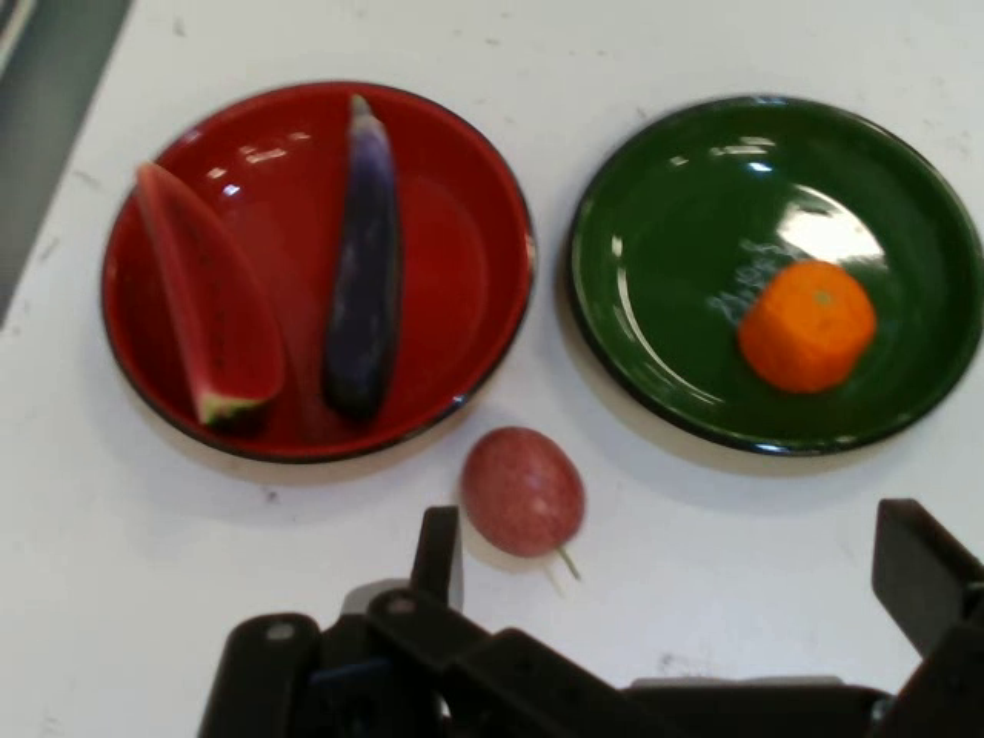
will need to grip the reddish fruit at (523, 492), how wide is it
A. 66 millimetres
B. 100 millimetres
A
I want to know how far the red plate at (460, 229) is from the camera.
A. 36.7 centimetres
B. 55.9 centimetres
B
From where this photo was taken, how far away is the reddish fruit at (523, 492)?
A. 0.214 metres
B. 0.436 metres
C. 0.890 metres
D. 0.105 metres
B
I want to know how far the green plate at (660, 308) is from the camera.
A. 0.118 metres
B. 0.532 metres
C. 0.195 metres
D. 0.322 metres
B
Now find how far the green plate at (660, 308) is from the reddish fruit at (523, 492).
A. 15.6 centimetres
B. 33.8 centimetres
A
